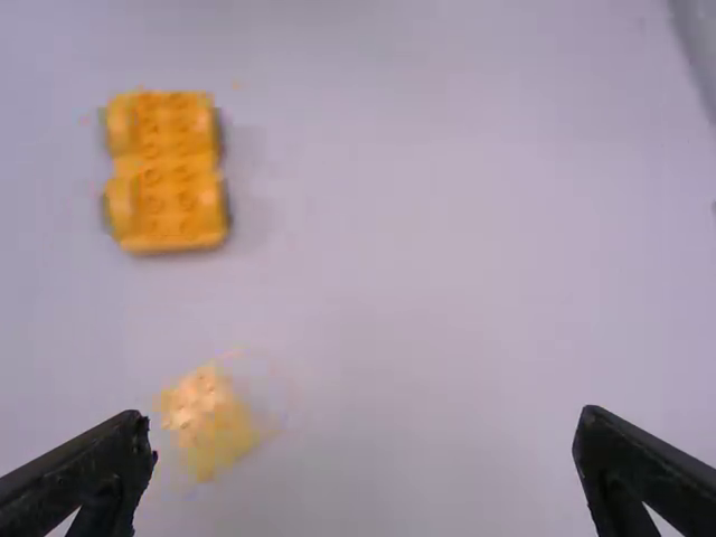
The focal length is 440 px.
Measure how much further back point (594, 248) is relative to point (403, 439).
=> 0.062 m
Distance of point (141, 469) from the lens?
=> 0.093 m
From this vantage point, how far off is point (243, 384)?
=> 0.228 m
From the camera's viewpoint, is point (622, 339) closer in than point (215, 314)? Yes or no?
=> No
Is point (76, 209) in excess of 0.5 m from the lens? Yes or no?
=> No
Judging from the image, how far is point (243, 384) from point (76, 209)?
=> 0.133 m
